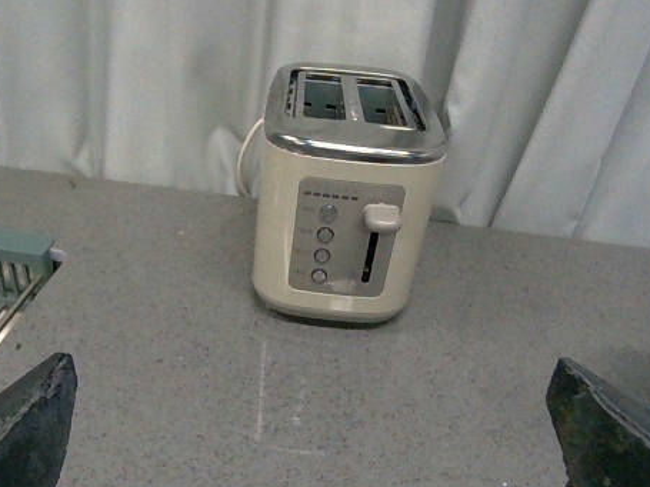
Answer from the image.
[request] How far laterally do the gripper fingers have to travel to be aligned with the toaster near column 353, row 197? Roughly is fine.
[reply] 7cm to the right
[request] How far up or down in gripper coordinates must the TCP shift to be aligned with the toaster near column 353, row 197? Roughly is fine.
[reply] 11cm down
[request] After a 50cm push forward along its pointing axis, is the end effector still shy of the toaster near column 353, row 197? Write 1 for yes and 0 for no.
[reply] 0
